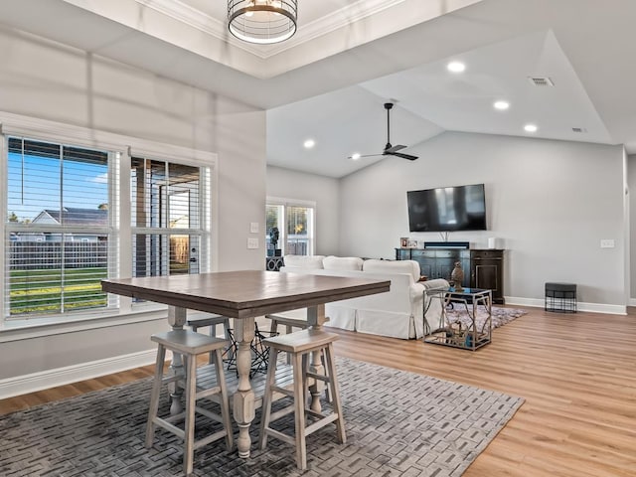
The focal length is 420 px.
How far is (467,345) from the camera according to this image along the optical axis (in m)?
4.51

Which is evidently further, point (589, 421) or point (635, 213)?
point (635, 213)

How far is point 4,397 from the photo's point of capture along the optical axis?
303cm

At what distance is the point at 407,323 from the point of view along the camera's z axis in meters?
4.88

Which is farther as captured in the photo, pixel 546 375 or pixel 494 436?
pixel 546 375

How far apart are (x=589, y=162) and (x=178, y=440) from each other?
24.3 feet

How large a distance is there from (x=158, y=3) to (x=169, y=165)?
1418 millimetres

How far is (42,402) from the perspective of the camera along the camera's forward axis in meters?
2.95

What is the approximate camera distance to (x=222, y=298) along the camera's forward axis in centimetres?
186

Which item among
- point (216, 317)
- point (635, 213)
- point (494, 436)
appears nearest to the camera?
point (494, 436)

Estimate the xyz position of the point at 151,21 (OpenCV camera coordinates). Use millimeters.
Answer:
(-1258, -1641, 3160)

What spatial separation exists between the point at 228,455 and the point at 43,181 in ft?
8.35

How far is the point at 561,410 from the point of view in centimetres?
287

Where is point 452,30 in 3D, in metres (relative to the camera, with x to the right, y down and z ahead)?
(0.98, -1.52, 3.06)

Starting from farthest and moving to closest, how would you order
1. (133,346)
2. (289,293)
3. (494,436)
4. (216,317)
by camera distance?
(133,346) > (216,317) > (494,436) > (289,293)

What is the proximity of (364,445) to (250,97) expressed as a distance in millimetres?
3603

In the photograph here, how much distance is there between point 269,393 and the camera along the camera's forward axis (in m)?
2.28

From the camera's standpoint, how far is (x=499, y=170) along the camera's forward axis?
793cm

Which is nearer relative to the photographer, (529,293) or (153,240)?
(153,240)

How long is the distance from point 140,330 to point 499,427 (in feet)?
10.00

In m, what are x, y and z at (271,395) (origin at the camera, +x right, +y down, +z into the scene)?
(-0.25, 0.86, 2.30)

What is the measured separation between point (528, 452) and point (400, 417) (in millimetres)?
751

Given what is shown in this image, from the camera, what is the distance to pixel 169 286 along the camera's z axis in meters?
2.31
